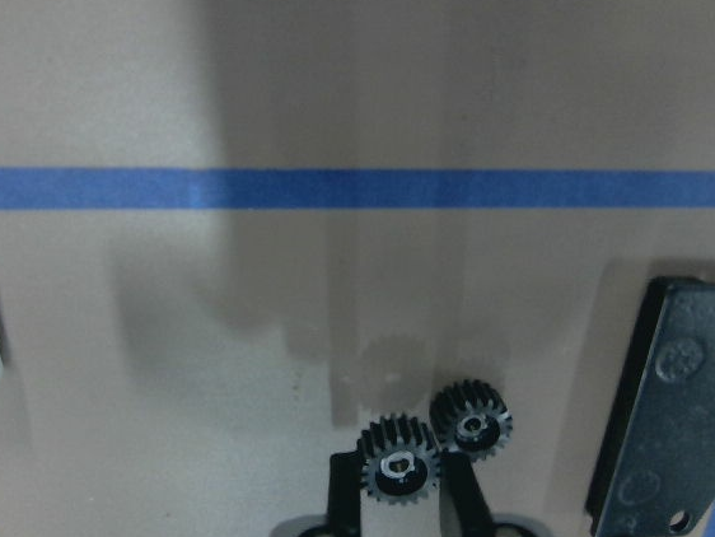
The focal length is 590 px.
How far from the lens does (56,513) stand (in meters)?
0.17

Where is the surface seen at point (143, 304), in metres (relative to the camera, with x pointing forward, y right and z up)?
(0.148, -0.054, -0.009)

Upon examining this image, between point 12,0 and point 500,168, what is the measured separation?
113mm

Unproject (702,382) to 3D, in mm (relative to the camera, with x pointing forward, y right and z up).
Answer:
(168, 98, -32)

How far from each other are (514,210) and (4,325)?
0.430ft

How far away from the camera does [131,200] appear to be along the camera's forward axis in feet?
0.45

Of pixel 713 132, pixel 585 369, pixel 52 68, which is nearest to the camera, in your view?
pixel 52 68

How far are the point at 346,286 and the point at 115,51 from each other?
76mm

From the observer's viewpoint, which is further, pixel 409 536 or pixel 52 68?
pixel 409 536

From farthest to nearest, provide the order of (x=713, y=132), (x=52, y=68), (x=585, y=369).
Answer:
(x=585, y=369) > (x=713, y=132) > (x=52, y=68)

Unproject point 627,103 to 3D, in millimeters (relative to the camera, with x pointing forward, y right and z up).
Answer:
(145, 66, 40)

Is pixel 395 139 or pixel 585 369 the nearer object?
pixel 395 139

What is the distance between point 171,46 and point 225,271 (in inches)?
2.09

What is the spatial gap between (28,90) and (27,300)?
0.164ft

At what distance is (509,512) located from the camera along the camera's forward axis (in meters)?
0.19

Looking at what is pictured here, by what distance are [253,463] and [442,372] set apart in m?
0.06

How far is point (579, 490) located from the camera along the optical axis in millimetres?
190

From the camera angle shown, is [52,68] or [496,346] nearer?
[52,68]

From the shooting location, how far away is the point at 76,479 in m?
0.16

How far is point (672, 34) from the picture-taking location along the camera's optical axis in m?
0.14

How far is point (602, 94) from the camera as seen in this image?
144 millimetres

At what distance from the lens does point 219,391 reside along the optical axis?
0.524ft

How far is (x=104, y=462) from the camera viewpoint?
163 millimetres
